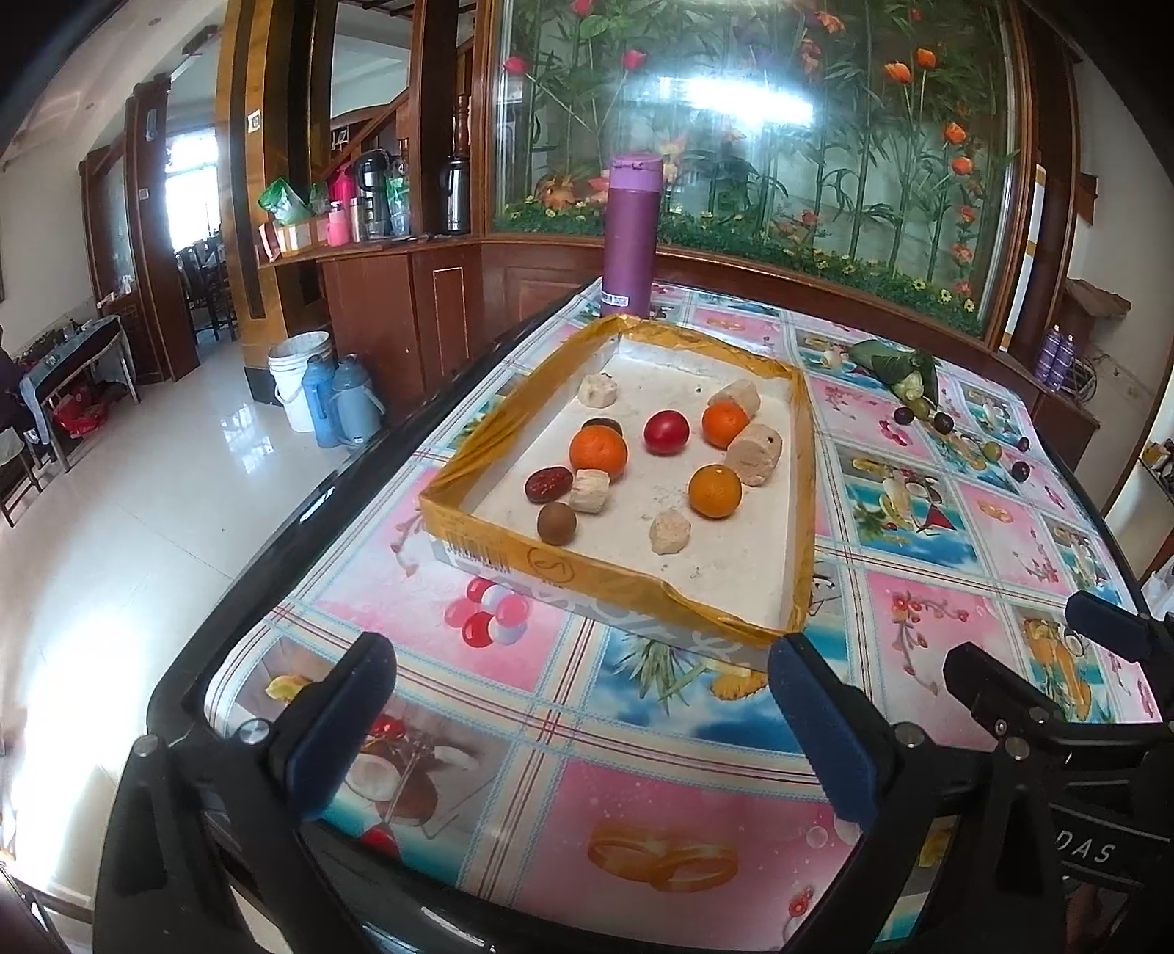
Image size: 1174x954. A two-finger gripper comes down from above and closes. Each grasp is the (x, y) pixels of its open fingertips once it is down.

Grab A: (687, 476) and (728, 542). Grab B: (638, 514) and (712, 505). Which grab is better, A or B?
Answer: A

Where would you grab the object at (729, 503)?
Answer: [[684, 489], [741, 522]]

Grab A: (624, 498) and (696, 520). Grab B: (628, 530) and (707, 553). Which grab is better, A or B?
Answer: B

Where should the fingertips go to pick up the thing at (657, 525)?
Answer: [[631, 530], [705, 548]]

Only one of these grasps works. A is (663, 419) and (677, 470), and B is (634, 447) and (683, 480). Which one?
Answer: A

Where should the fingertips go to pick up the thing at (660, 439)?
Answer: [[641, 429], [688, 457]]

